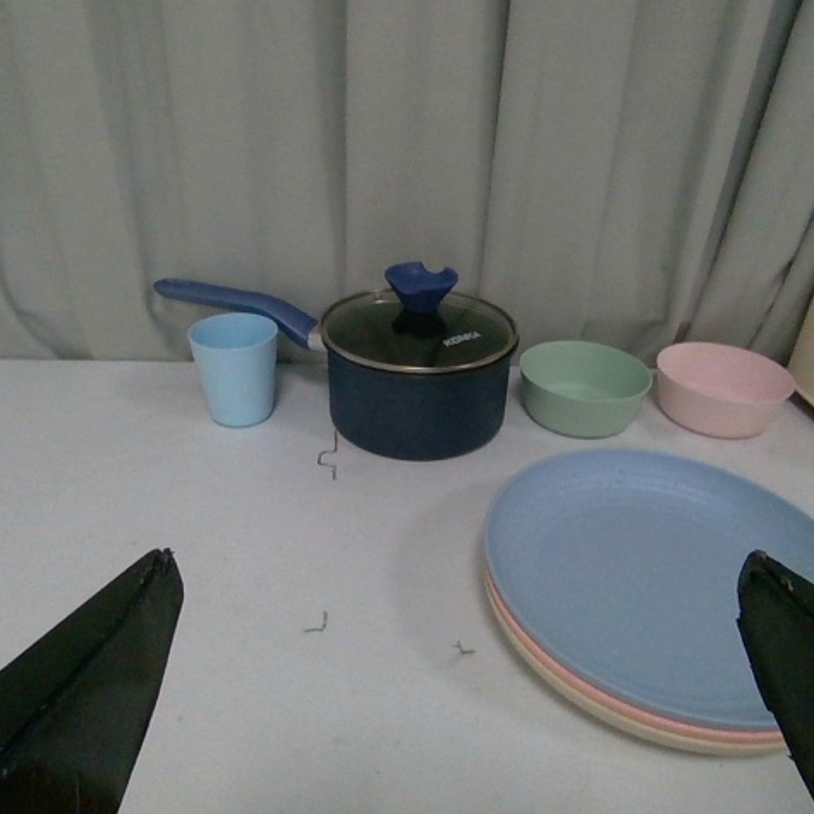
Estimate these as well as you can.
**Question:** Say whether the blue plate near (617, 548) is left of the gripper.
A) No
B) Yes
**Answer:** A

**Question:** How far are the pincers' tips from the dark pot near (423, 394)?
A) 250 mm
B) 745 mm
C) 432 mm
**Answer:** C

**Question:** Determine if the end effector, advanced 100 mm along its pointing direction, would still be short of the blue plate.
A) No
B) Yes
**Answer:** B

